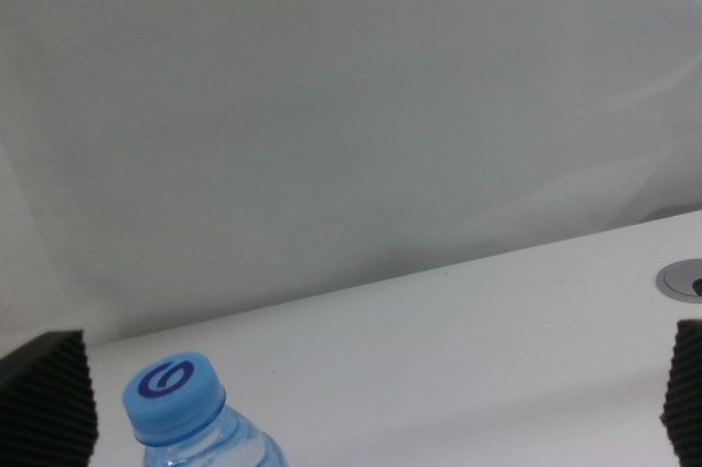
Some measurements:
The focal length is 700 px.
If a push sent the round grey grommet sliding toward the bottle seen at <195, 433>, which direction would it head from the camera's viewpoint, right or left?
left
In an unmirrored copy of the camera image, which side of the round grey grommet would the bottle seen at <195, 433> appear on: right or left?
left
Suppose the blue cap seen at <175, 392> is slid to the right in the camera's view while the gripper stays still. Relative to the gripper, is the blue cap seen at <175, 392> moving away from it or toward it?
toward it
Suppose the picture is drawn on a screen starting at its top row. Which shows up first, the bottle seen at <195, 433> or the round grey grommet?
the round grey grommet
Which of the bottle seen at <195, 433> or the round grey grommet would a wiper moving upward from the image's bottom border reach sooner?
the bottle
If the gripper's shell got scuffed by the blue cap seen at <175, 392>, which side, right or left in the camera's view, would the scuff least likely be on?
right
